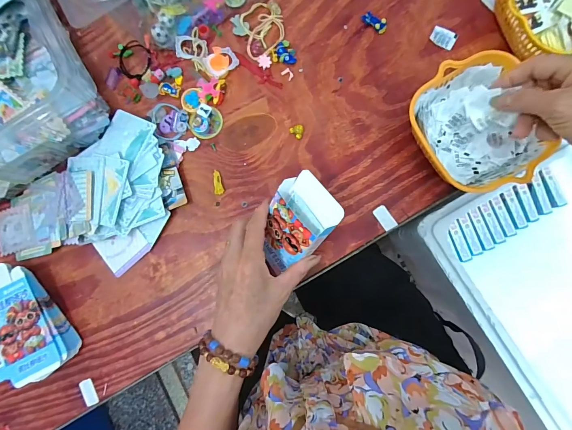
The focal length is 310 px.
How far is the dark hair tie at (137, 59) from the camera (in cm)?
42.8
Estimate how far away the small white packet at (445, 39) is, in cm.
40.6
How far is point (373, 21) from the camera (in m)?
0.408
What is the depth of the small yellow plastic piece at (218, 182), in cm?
40.6
